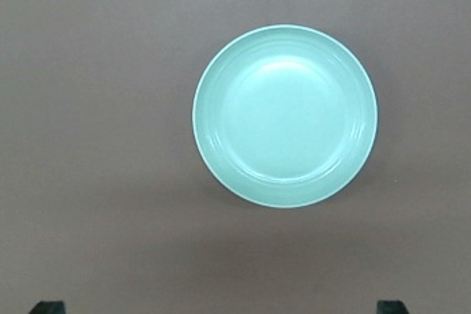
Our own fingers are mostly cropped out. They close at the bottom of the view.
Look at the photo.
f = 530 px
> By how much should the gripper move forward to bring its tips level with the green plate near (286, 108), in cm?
41.7
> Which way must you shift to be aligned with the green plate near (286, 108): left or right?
right
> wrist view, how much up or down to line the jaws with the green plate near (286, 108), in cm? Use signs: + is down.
-3.2
